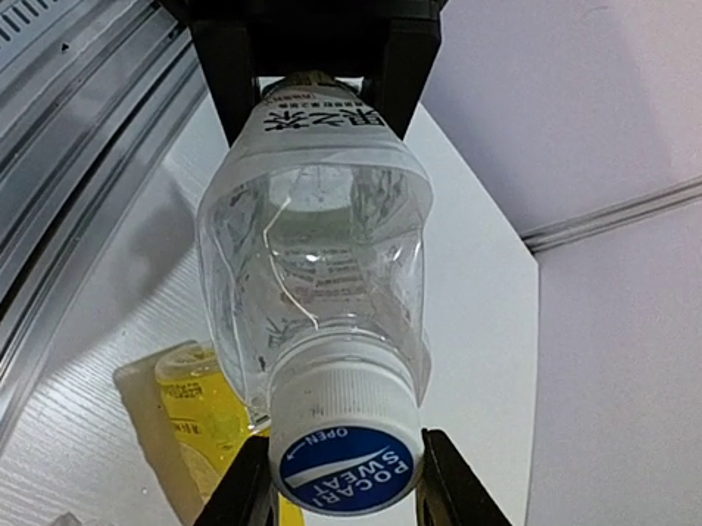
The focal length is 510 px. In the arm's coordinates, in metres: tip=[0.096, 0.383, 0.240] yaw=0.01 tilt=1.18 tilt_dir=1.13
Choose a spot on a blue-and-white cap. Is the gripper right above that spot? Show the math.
Blue-and-white cap: at (345, 467)
Going straight down, the gripper lands at: (24, 428)
Gap right in the image ≈ -0.010 m (as if seen from straight overhead; perspective puts the point's pixel right of the landing spot)
Gap up in the image ≈ -0.004 m
Image right, in the arm's axes = (cos(yaw), sin(yaw)) = (cos(0.01), sin(0.01)) = (1.000, 0.010)
Image up, in the arm's axes = (-sin(yaw), cos(yaw)) = (-0.010, 1.000)
Move = gap right * image right + gap up * image up = -0.010 * (1.000, 0.010) + (-0.004) * (-0.010, 1.000) = (-0.010, -0.004) m
Goal = tip + move = (0.096, 0.383) + (-0.010, -0.004) = (0.086, 0.379) m
Distance to move = sqrt((-0.010)^2 + (-0.004)^2) = 0.011 m
Lined up (within 0.02 m)? 0.011 < 0.02, so yes
